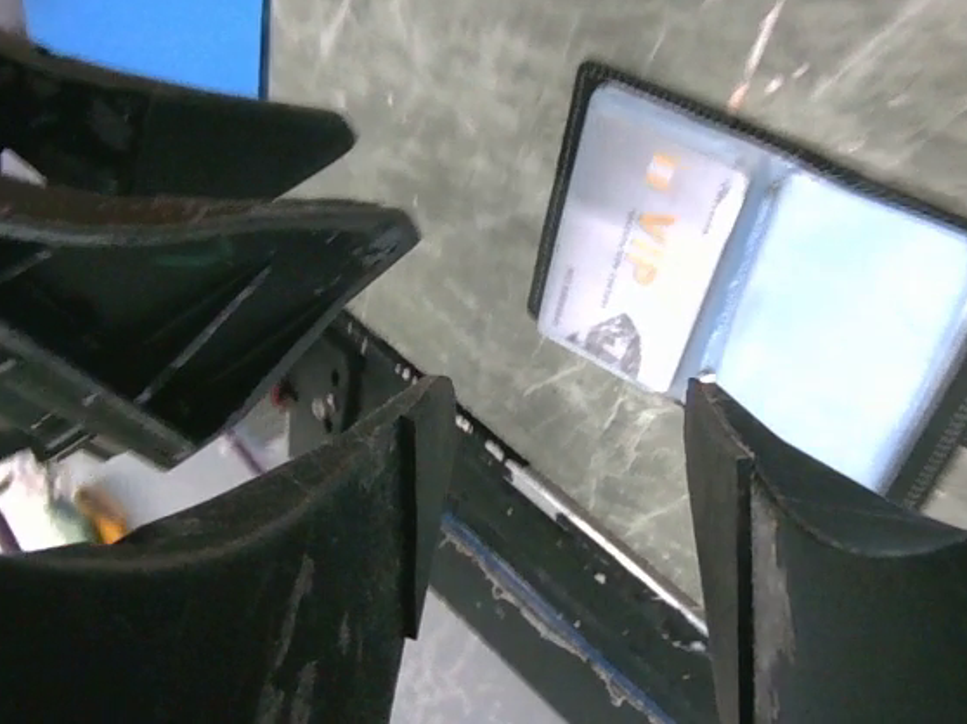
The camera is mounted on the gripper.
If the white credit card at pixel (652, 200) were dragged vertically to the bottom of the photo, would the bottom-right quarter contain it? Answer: yes
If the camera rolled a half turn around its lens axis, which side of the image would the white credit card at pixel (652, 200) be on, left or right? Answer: left
